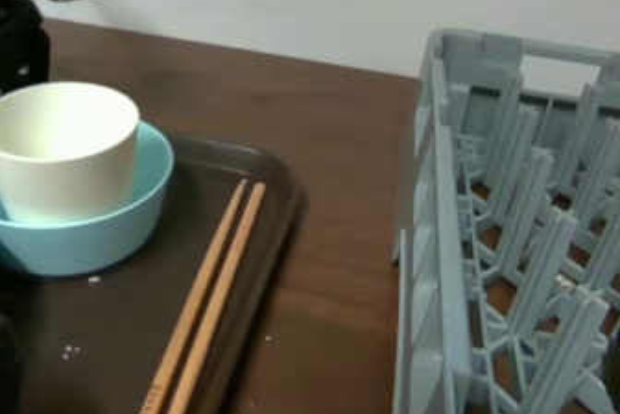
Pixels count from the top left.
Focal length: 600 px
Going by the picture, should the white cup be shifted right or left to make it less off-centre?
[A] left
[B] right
[B] right
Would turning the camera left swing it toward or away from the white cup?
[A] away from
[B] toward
[B] toward
